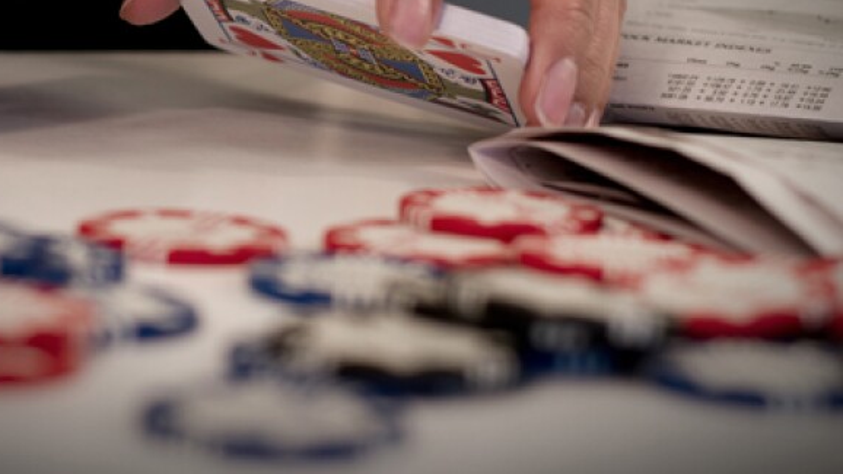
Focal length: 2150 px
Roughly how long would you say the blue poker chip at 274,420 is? about 1.5 inches
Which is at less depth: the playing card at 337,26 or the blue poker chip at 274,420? the blue poker chip
